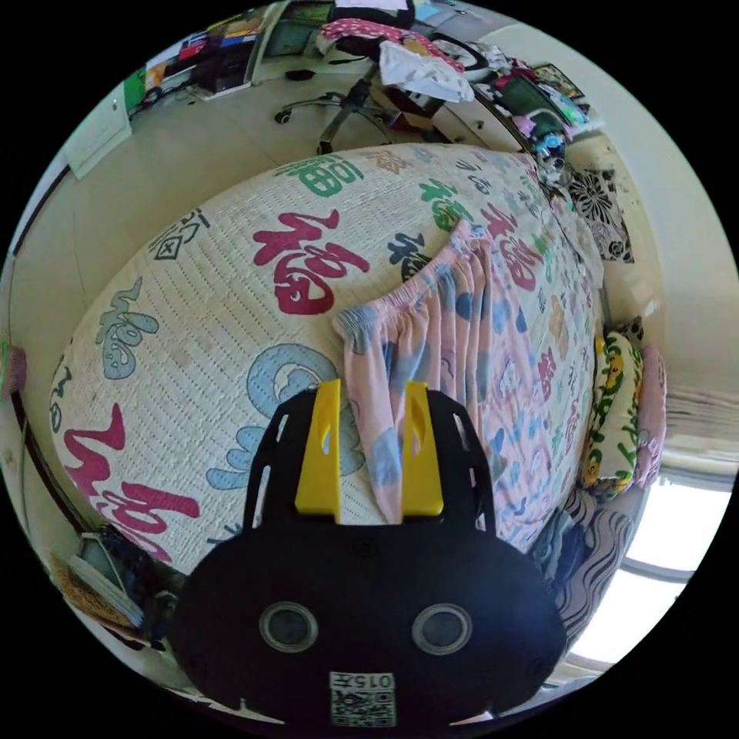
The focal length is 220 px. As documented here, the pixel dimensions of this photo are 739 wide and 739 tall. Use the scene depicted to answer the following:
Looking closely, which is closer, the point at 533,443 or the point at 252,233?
the point at 252,233

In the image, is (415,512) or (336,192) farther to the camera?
(336,192)

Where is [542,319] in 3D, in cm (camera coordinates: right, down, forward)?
(36.3, -12.5, 36.5)

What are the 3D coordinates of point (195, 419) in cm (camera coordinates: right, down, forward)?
(-14.2, 3.3, 13.8)

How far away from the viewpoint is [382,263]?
206 mm

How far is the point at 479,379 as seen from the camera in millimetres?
266

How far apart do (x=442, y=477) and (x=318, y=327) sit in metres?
0.156

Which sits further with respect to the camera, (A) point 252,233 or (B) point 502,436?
(B) point 502,436

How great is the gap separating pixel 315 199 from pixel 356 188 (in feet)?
0.178

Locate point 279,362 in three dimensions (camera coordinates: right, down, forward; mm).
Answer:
(-77, -12, 170)

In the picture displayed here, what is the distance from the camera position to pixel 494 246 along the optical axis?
285 millimetres

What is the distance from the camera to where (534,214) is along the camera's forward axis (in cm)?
38.7

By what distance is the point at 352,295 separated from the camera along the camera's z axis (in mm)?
195

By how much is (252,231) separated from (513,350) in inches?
14.97

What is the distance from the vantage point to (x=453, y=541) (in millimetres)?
46

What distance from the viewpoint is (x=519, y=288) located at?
308 millimetres

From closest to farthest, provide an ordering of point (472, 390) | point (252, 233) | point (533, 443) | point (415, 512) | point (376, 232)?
point (415, 512) → point (252, 233) → point (376, 232) → point (472, 390) → point (533, 443)

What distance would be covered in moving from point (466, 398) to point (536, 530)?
28.80 inches

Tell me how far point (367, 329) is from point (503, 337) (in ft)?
0.770

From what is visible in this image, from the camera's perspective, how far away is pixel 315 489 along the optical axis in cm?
6.6

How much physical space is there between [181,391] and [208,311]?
0.067 metres

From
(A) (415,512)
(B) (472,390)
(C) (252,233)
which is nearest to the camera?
(A) (415,512)

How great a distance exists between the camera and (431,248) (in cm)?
23.0
